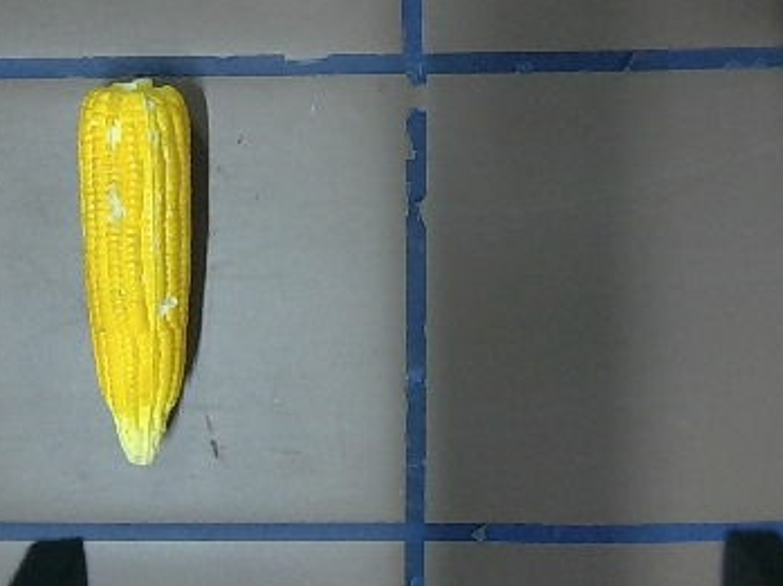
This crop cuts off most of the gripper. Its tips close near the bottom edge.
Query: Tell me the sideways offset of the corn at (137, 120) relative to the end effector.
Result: left 9.4 centimeters
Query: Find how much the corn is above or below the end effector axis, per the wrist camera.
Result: up 5.2 centimeters
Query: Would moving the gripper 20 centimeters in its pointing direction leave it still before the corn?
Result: yes
